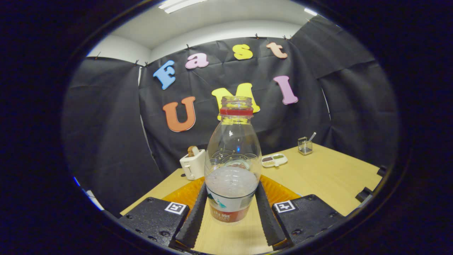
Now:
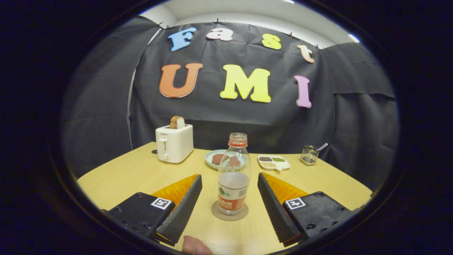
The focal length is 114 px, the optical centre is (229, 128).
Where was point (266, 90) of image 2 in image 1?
[253, 101]
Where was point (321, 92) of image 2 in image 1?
[304, 82]
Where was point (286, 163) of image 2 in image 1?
[284, 158]
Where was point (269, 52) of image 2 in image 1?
[244, 64]
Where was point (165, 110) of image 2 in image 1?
[180, 142]
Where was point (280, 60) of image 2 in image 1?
[256, 67]
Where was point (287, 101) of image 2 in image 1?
[274, 104]
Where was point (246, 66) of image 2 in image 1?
[230, 85]
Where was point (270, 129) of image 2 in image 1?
[269, 132]
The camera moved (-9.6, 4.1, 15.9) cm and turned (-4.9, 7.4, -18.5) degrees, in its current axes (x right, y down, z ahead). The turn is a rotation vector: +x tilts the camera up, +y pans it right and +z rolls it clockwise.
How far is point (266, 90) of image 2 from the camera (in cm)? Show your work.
Match in image 1: (253, 101)
Lens distortion: too large to triangulate
Depth: about 73.9 cm
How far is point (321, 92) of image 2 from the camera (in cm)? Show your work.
Match in image 1: (304, 82)
Lens distortion: too large to triangulate
Depth: about 72.6 cm
